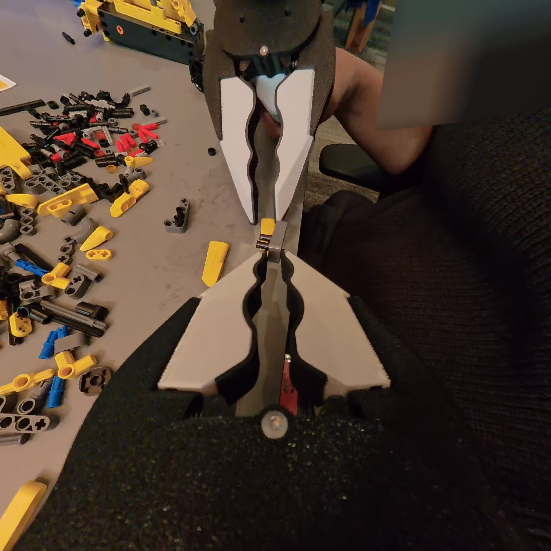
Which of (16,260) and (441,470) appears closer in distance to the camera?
(441,470)

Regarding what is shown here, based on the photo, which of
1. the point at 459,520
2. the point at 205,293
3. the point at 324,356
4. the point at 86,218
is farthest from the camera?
the point at 86,218

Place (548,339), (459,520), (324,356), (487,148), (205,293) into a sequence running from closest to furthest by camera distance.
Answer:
1. (459,520)
2. (324,356)
3. (205,293)
4. (548,339)
5. (487,148)

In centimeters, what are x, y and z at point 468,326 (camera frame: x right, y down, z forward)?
(12.7, 3.3, 15.4)

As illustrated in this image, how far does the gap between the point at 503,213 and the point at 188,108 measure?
29.9 cm

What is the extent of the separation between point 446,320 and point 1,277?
295 mm

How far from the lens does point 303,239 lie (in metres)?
0.248

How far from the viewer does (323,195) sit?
1.226 metres

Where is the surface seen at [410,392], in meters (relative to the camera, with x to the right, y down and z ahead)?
(0.036, 0.031, 0.062)

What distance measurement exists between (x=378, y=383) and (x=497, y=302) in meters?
0.139

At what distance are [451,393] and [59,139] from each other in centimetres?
36.1

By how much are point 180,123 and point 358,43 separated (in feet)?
8.976

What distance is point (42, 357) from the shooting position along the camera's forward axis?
133mm

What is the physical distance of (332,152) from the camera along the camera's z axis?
0.397 metres

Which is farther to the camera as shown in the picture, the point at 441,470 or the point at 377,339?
the point at 377,339

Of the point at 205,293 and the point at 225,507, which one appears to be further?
the point at 205,293

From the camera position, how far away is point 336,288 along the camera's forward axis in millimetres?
100

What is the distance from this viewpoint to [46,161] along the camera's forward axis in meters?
0.189

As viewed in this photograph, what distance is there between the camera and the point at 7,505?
0.359ft

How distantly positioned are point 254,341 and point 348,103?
282 mm

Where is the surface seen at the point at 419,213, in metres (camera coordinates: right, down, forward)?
(0.140, -0.060, 0.225)

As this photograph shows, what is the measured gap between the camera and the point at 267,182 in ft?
0.757

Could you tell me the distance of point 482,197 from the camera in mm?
143
